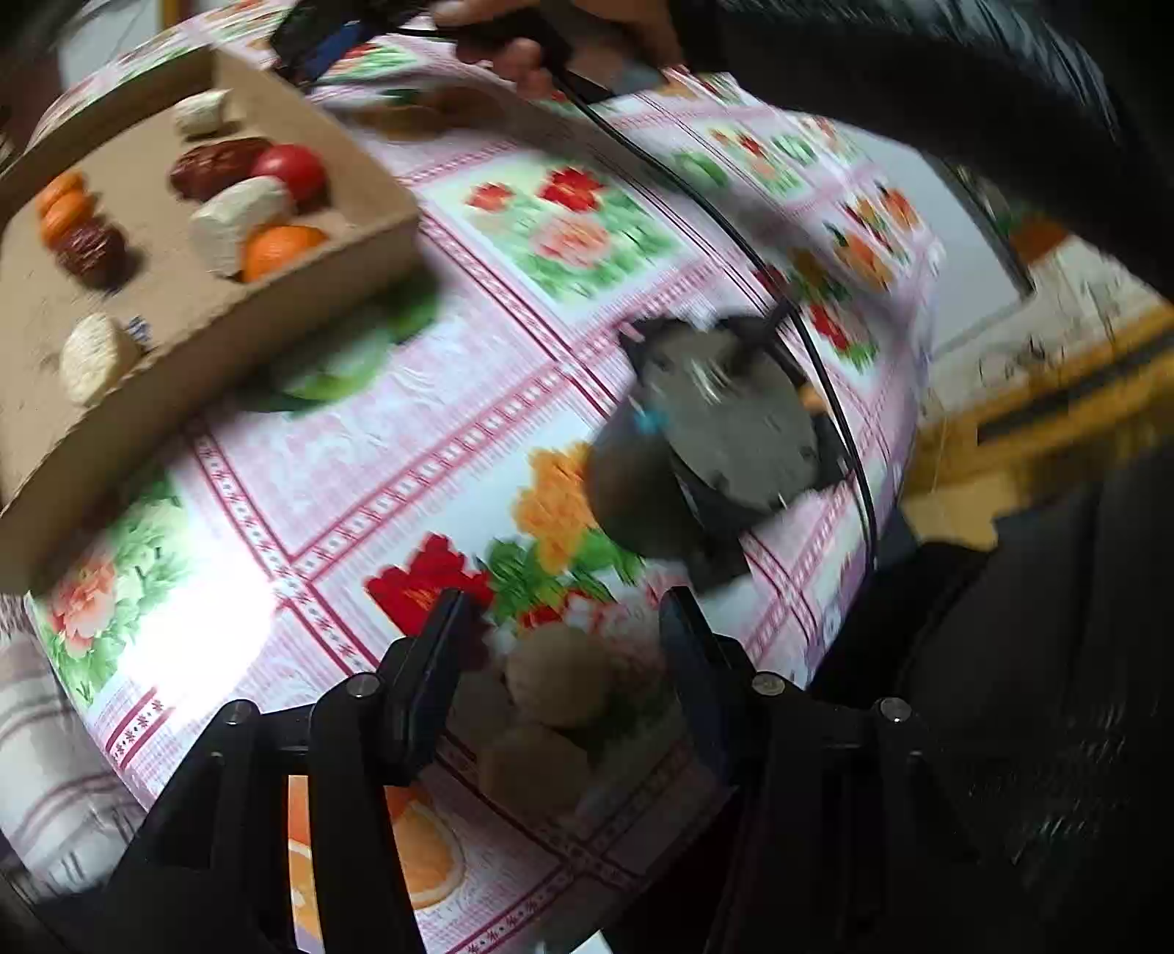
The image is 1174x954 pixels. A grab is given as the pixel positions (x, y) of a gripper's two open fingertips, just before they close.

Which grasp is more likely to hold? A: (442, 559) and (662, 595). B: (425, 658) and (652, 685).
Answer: B

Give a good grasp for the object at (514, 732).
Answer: [[448, 706], [613, 726]]

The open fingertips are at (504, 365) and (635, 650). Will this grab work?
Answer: No

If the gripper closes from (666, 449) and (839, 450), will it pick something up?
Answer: No

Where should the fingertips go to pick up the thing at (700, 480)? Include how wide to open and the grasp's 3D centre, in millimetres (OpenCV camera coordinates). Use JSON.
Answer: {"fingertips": [[666, 297], [812, 547]], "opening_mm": 80, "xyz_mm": [48, -17, 114]}

